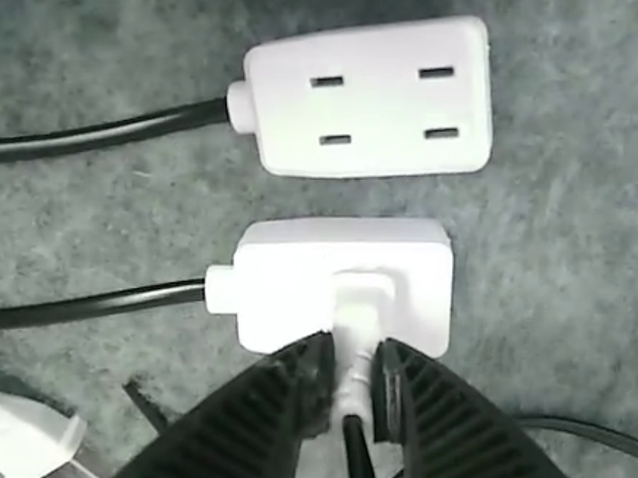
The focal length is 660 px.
Check whether the distance from the camera to the spot at pixel (546, 465) exceeds 0.2 meters.
Answer:
No
How much distance separates the camera from the spot at pixel (603, 325)?
Answer:
I'd estimate 0.168 meters.
Which sits in front relative to the camera, the spot at pixel (35, 342) or the spot at pixel (262, 325)?
Answer:
That's the spot at pixel (262, 325).
depth of the spot at pixel (289, 266)
Answer:
Estimated at 0.146 meters.
Distance from the spot at pixel (35, 342) to the spot at pixel (546, 465)?
Answer:
approx 0.138 meters
what is distance of the spot at pixel (479, 363) to the camera
Answer:
Maybe 0.175 meters.
Looking at this photo, what's the depth of the spot at pixel (129, 192)?
Answer:
That's 0.158 meters.
What's the spatial distance between the spot at pixel (289, 266) and the spot at pixel (262, 325)?
Answer:
Roughly 0.016 meters.
